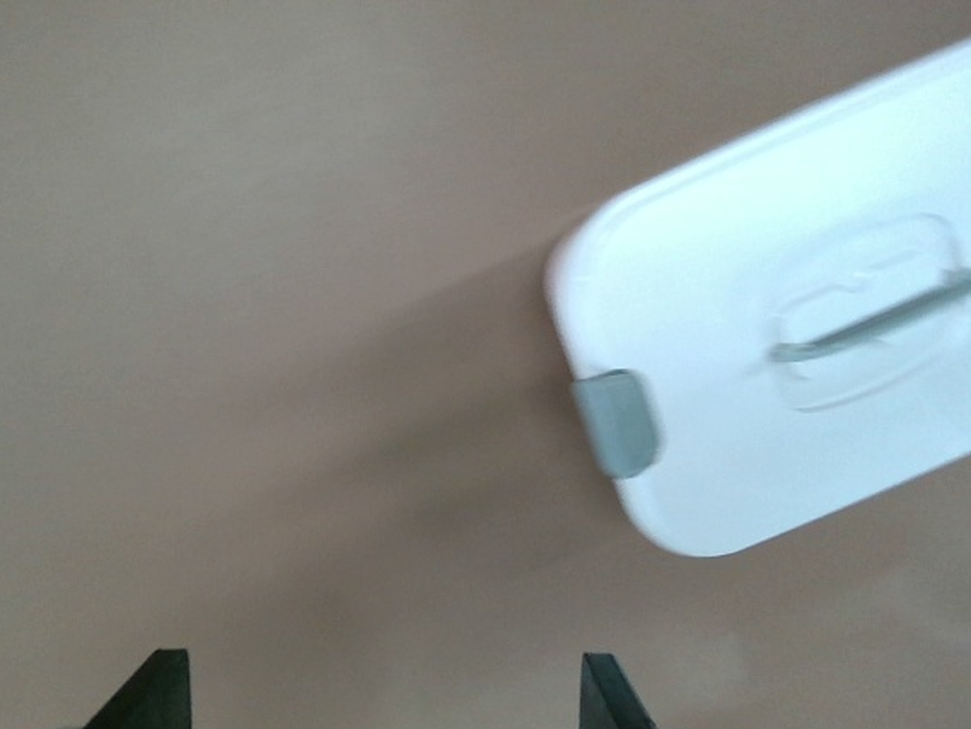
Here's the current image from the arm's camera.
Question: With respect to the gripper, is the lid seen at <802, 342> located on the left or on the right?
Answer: right

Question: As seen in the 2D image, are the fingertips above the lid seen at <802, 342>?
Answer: no

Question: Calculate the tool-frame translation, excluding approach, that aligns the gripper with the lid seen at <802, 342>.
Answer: right 229 millimeters; up 86 millimeters

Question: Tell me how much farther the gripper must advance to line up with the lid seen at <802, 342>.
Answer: 230 millimeters

